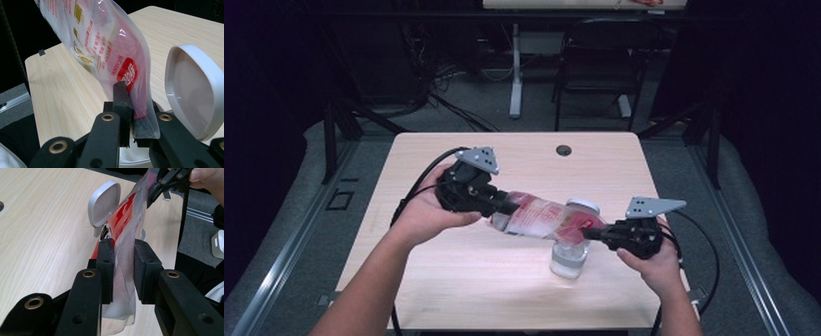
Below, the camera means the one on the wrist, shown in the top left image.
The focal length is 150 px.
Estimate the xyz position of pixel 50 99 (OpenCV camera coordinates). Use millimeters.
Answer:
(-154, 39, 380)

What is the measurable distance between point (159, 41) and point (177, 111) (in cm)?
35.0

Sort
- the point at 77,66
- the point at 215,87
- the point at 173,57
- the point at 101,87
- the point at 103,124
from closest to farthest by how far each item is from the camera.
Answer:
the point at 103,124
the point at 215,87
the point at 173,57
the point at 101,87
the point at 77,66

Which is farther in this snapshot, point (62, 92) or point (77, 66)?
point (77, 66)

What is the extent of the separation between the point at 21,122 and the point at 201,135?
481 millimetres

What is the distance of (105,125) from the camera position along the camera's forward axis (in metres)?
0.067

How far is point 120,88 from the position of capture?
0.098 meters

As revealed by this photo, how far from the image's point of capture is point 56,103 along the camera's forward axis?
36.6 centimetres

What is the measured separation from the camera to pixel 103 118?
7.2cm

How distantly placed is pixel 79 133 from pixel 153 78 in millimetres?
205

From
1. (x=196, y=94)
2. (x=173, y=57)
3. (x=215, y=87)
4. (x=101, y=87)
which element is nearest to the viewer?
(x=215, y=87)

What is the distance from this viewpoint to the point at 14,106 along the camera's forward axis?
4.220 ft

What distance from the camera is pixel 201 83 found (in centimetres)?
11.3

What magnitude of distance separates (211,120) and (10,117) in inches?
56.24

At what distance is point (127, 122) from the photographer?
7.9cm

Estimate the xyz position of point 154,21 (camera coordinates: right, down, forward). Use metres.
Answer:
(0.160, -0.237, 0.572)

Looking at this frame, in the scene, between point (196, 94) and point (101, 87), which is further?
point (101, 87)

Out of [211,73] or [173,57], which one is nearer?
[211,73]

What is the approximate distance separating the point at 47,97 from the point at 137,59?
35.3 cm

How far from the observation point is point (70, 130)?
0.303 m

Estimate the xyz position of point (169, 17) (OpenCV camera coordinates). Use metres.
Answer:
(0.218, -0.249, 0.567)

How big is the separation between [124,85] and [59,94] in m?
0.317

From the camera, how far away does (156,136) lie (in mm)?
66
